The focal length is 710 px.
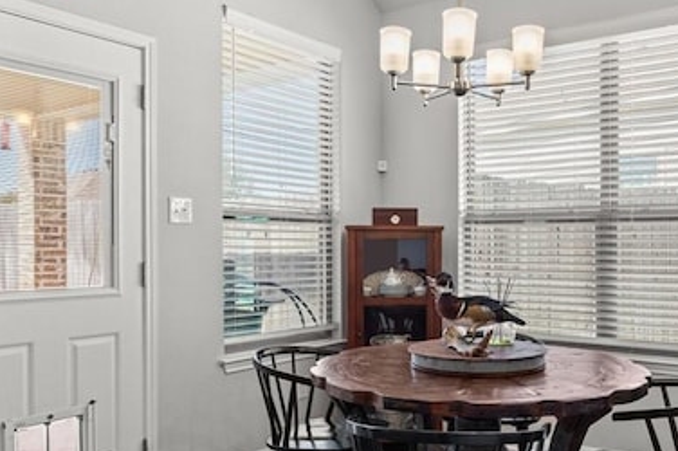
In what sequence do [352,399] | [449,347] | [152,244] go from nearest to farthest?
1. [352,399]
2. [449,347]
3. [152,244]

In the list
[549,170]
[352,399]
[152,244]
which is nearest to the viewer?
[352,399]

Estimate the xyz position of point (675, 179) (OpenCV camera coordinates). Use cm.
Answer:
(177, -24, 359)

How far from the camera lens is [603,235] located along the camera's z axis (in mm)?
3875

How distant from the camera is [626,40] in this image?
379 cm

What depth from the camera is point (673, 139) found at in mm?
3604

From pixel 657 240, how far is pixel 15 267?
3054 millimetres

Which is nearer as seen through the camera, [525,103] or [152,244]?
[152,244]

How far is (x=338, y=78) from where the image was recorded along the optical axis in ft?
14.9

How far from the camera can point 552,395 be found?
200cm

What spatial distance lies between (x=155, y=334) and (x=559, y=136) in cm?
245

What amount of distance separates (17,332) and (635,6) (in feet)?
11.1

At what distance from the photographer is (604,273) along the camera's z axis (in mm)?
3866

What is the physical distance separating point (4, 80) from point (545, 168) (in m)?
2.77

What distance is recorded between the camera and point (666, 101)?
3640 mm

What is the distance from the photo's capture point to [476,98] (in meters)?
4.39

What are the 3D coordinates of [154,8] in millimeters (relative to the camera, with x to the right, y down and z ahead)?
(-859, -1020, 3512)

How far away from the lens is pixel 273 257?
13.6 ft

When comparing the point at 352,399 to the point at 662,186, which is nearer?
the point at 352,399

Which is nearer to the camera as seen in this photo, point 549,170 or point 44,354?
point 44,354

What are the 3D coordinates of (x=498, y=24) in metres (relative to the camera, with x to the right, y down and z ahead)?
(0.97, -1.22, 4.29)

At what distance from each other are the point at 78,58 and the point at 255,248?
52.9 inches
